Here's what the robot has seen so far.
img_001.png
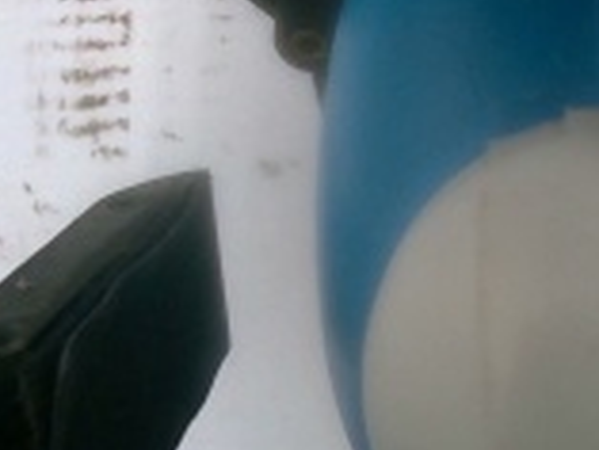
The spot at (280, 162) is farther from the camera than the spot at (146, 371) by 9.6 in.
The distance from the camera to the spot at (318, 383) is 13.9 in.
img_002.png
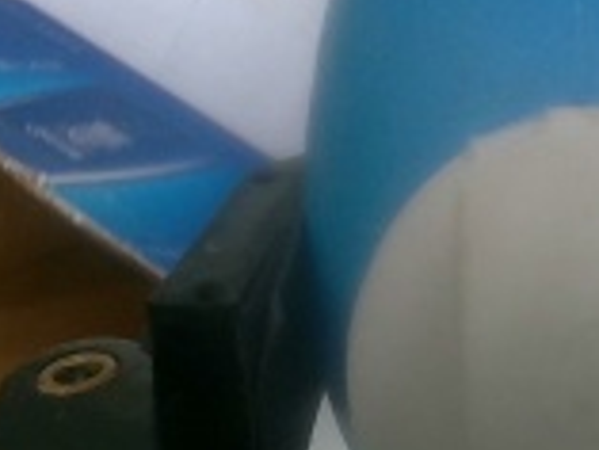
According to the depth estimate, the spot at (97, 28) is 17.8 in from the camera.
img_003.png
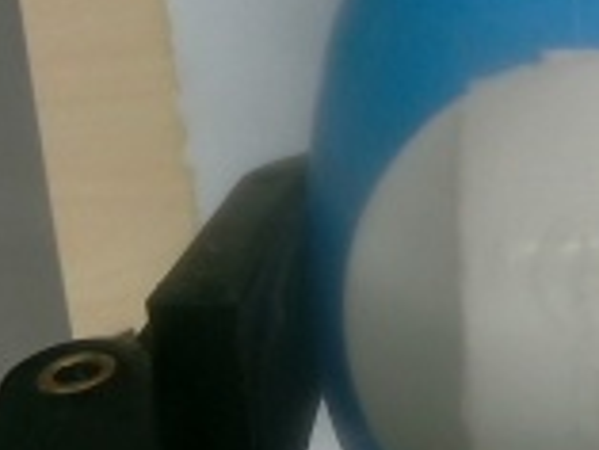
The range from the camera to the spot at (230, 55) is 16.4 in.
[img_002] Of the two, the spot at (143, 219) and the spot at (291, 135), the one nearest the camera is the spot at (143, 219).
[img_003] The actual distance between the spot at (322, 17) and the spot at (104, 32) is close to 4.6 in.
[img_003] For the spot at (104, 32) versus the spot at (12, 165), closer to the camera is the spot at (104, 32).
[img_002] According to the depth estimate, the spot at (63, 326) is 15.8 in from the camera.
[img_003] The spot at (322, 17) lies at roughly 15.7 in from the camera.
